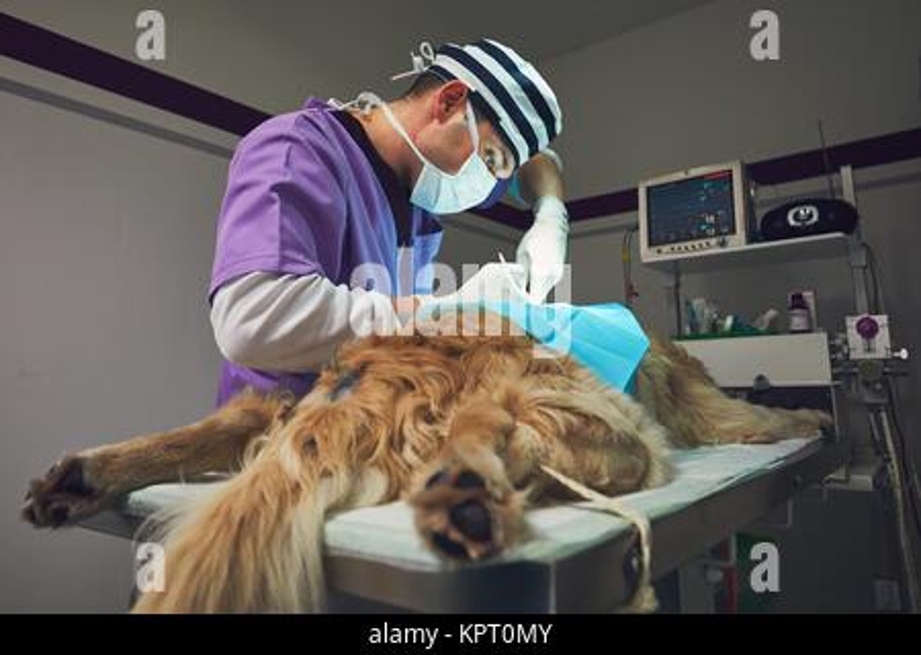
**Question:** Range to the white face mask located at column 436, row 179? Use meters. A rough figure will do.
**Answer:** 1.15 m or so.

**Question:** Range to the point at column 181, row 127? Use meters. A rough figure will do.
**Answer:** 1.62 m or so.

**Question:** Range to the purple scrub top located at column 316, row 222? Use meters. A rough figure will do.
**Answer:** 0.92 m or so.

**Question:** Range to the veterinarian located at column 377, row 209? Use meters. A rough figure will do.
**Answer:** 1.08 m or so.

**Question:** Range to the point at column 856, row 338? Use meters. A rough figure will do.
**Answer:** 1.49 m or so.

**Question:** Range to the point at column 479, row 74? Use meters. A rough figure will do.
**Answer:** 1.07 m or so.

